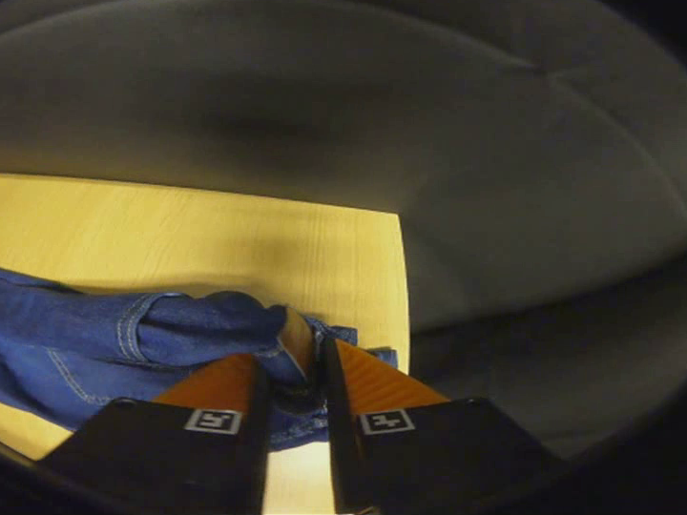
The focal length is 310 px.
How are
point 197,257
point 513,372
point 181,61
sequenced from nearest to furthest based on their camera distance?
point 181,61 → point 197,257 → point 513,372

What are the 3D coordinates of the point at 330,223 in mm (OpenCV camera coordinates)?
(-12, -38, 299)

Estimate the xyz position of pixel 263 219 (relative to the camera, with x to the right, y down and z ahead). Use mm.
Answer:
(-75, -40, 280)

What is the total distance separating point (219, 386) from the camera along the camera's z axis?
0.316ft

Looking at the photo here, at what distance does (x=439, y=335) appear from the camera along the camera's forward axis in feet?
1.747

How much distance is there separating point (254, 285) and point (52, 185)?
0.928 ft

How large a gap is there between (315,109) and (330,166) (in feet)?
0.222

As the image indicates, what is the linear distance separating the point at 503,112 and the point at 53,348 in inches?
13.64

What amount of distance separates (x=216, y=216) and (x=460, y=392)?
47.7cm

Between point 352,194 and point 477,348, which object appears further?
point 477,348

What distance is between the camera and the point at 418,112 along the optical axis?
178 mm

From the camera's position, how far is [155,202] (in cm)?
25.5

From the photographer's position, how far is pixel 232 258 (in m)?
0.252

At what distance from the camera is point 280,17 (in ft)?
0.354

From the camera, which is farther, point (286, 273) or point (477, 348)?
point (477, 348)

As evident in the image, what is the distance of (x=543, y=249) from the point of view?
305 millimetres

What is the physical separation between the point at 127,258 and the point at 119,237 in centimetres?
2.9

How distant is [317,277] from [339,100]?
164mm

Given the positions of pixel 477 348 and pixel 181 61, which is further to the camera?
pixel 477 348

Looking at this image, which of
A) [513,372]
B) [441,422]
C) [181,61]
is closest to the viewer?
[441,422]

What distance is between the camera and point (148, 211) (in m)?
0.250

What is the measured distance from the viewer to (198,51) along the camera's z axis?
12.3cm

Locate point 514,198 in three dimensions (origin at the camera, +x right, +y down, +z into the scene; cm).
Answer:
(16.8, -5.9, 25.7)
